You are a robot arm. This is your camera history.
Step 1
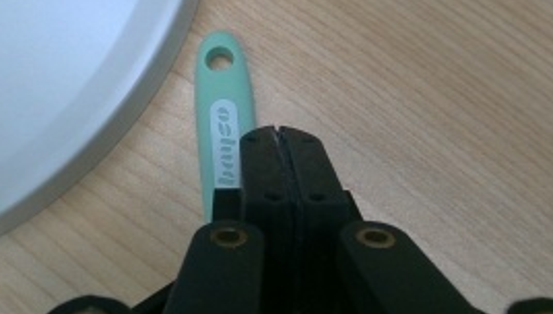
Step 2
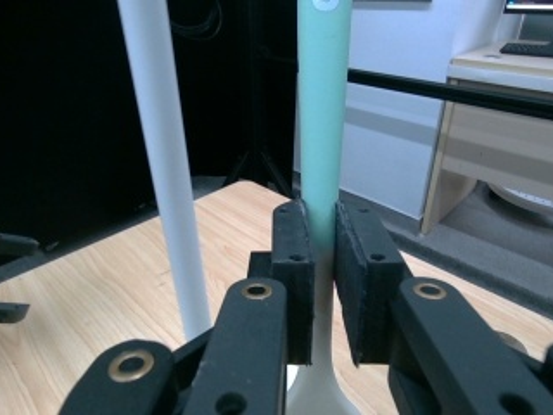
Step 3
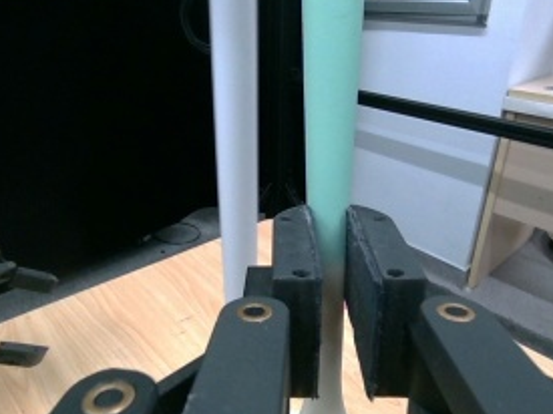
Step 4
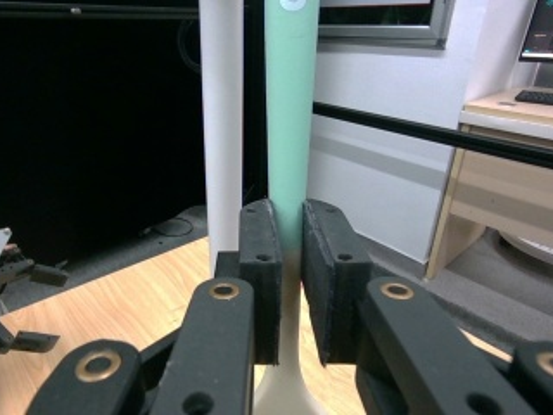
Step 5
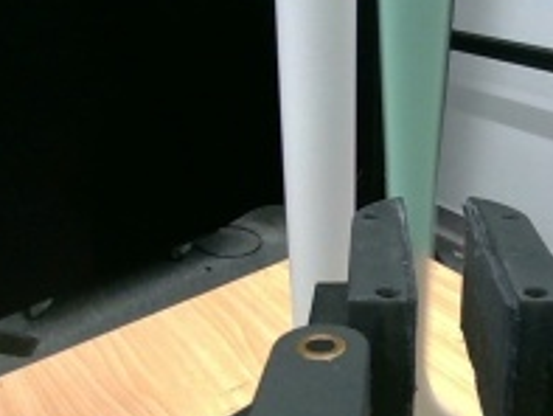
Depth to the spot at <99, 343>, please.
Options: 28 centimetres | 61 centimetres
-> 61 centimetres
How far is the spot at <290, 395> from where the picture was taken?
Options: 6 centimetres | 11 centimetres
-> 6 centimetres
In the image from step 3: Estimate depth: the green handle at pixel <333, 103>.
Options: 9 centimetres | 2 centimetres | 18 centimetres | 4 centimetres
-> 9 centimetres
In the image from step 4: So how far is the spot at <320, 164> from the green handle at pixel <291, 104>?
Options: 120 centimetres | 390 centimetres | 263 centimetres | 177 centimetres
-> 177 centimetres
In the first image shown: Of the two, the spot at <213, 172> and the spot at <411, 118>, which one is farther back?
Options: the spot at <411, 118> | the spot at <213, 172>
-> the spot at <411, 118>
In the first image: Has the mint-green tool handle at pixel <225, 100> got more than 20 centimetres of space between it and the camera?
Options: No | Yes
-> No
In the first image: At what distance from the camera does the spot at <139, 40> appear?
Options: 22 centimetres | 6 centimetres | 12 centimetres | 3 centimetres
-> 12 centimetres
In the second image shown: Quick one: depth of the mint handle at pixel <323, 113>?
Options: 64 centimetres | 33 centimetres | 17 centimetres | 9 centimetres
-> 9 centimetres
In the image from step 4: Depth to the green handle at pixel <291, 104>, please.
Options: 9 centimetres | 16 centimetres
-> 9 centimetres
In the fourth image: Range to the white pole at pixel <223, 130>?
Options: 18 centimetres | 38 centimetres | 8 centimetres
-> 18 centimetres
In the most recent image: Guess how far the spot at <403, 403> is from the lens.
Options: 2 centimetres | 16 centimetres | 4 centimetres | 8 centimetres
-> 8 centimetres
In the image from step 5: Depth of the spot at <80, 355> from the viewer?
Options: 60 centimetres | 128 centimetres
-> 60 centimetres
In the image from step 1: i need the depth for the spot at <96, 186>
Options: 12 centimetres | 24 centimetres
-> 12 centimetres
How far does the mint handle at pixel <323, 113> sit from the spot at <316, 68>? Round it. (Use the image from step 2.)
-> 1 centimetre
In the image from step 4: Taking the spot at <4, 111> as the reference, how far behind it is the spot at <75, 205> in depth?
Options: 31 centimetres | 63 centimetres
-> 31 centimetres
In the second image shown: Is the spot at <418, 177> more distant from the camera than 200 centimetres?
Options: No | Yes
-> No
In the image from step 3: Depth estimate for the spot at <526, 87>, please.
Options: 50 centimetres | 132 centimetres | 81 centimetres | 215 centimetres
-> 132 centimetres
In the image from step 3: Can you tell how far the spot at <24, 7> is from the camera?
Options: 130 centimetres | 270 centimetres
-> 130 centimetres
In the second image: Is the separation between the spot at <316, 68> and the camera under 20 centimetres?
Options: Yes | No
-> Yes
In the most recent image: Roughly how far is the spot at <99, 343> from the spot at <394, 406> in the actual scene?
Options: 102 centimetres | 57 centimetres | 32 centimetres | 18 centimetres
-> 57 centimetres
